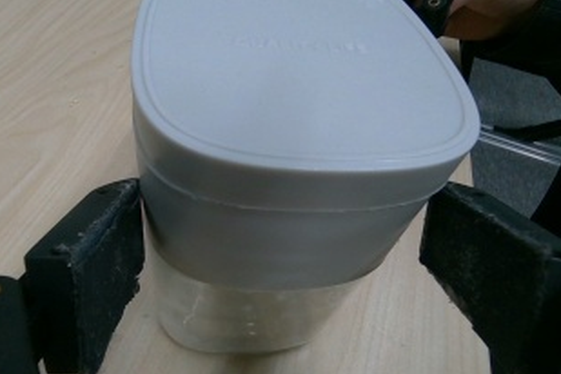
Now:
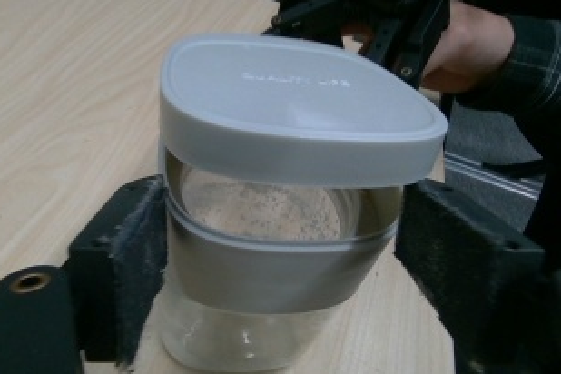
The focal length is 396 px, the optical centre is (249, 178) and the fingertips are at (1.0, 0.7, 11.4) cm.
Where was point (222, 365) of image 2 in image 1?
[228, 347]
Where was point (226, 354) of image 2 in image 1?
[232, 335]
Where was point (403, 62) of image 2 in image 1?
out of view
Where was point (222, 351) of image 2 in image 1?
[228, 331]
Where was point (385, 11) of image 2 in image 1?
out of view
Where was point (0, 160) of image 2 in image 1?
out of view
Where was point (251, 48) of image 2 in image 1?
out of view
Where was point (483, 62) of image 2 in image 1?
out of view
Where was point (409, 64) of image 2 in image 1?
out of view
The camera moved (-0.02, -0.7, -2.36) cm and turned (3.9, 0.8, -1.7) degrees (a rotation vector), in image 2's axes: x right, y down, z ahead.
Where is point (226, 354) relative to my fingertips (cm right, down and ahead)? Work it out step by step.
In image 1: (232, 335)
Lens distortion: small, but there's too little parallax to triangulate reliably
Depth: about 15.8 cm
Right of the camera = (x - centre x) * depth / focal length = (226 - 249) * 15.8 / 396 = -0.9 cm
Down from the camera = (y - centre y) * depth / focal length = (354 - 178) * 15.8 / 396 = 7.0 cm
From the fingertips = (right, down, depth) - fingertips = (-0.9, 7.0, 15.8) - (1.0, 0.7, 11.4) = (-1.9, 6.3, 4.4) cm
If I closed now, would that point be between the fingertips? no
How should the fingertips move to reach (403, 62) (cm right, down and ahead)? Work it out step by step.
In image 1: out of view, so can't triangulate
Depth: about 21.6 cm
Right of the camera = (x - centre x) * depth / focal length = (403 - 249) * 21.6 / 396 = 8.4 cm
Down from the camera = (y - centre y) * depth / focal length = (62 - 178) * 21.6 / 396 = -6.3 cm
From the fingertips = (right, down, depth) - fingertips = (8.4, -6.3, 21.6) - (1.0, 0.7, 11.4) = (7.4, -7.0, 10.2) cm
If I closed now, would that point be between the fingertips? no
